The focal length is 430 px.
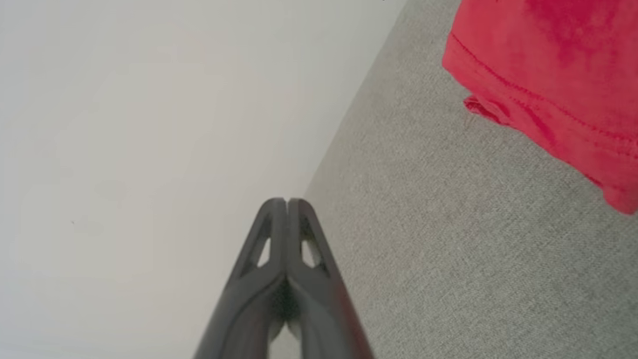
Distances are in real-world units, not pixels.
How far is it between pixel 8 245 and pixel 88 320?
0.633 ft

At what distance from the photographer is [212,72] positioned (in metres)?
0.608

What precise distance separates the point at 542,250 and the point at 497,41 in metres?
0.095

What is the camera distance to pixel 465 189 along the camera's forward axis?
0.245m

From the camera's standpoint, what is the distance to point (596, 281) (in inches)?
6.84

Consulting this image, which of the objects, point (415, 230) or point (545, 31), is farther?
point (415, 230)

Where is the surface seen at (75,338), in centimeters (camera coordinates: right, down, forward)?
(-42.8, 28.0, 75.2)

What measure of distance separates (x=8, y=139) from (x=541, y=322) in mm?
705

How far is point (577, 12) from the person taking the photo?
0.549 feet

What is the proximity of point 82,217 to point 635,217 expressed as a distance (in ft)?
2.238

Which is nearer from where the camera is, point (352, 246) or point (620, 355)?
point (620, 355)

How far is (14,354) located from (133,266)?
262 mm

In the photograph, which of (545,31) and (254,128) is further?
(254,128)

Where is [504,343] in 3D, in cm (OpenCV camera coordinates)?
(8.1, 7.2, 20.5)

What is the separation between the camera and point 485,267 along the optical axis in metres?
0.222

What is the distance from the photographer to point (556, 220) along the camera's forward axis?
0.635 ft

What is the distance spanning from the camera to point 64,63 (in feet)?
1.877

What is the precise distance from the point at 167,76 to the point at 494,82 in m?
0.518

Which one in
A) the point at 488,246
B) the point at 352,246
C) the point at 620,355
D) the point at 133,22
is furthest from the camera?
the point at 133,22

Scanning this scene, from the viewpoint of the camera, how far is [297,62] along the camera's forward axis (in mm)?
635

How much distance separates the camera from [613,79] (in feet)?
0.492

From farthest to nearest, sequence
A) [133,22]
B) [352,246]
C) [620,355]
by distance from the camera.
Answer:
[133,22] > [352,246] > [620,355]

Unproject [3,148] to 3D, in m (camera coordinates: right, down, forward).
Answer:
(-0.468, -0.043, 0.601)
